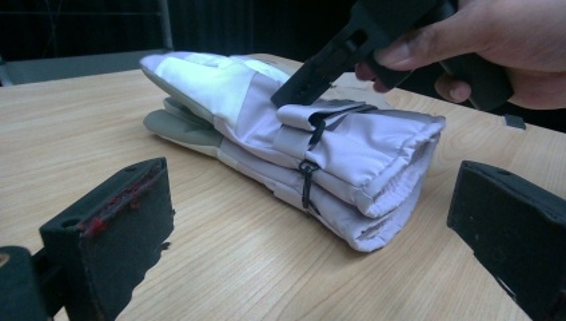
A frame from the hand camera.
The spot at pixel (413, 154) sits 17.2 centimetres from the camera.
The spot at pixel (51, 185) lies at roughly 20.9 centimetres from the camera.
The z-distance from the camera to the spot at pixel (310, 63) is 18.9 centimetres.
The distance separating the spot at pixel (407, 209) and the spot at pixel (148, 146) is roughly 22.6 centimetres.
